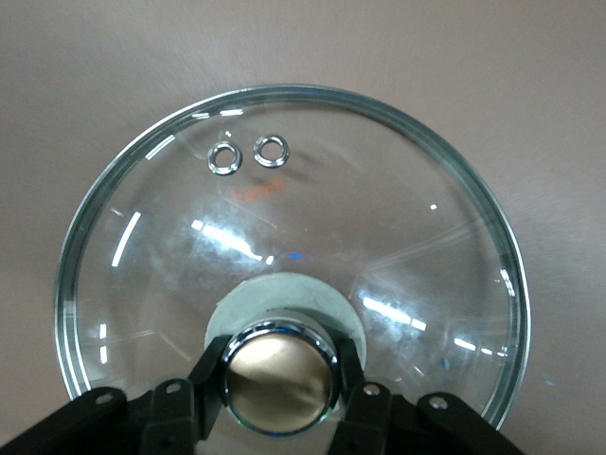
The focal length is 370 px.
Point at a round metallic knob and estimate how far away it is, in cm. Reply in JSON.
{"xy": [280, 364], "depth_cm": 12.5}
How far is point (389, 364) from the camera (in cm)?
20.1
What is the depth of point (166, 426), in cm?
9.0
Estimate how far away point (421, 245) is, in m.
0.192
